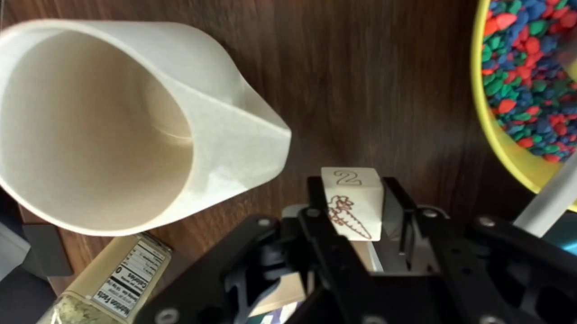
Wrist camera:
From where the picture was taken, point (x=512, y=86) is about 16 cm away.
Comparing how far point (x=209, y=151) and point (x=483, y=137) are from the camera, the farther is point (x=483, y=137).
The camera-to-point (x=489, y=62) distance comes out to 16 cm.
